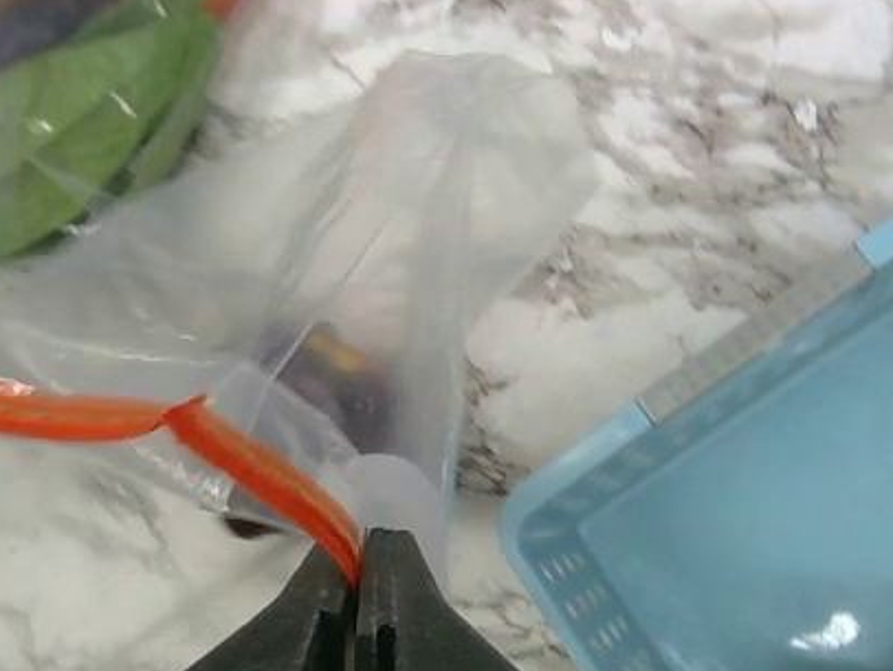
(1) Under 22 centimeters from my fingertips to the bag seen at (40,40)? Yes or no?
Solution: no
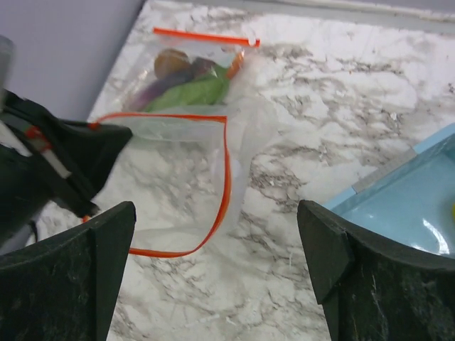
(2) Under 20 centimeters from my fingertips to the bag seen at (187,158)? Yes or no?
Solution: no
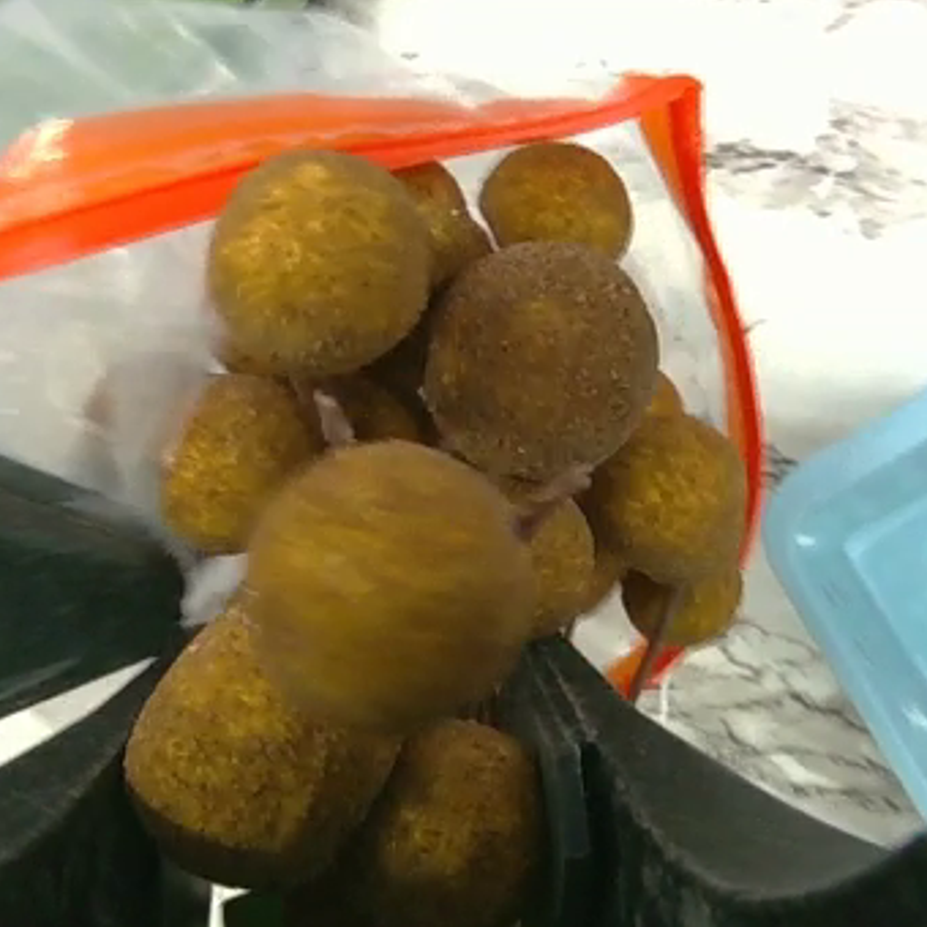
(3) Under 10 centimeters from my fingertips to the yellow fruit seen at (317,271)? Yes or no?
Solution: yes
